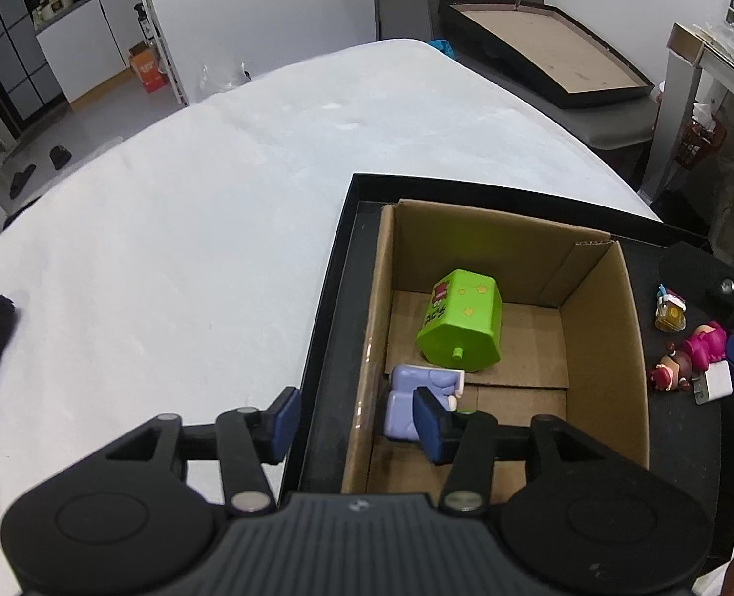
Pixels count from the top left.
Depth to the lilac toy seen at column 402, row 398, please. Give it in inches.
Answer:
Approx. 7.8 in
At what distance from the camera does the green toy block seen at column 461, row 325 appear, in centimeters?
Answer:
Approx. 21.1 cm
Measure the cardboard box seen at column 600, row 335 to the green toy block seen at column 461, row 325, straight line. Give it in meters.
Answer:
Approx. 0.098 m
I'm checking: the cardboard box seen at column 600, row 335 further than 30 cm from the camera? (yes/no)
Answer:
No
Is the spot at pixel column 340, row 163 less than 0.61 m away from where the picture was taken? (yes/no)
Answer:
Yes
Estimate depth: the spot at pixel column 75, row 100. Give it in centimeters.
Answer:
Approx. 157.9 cm
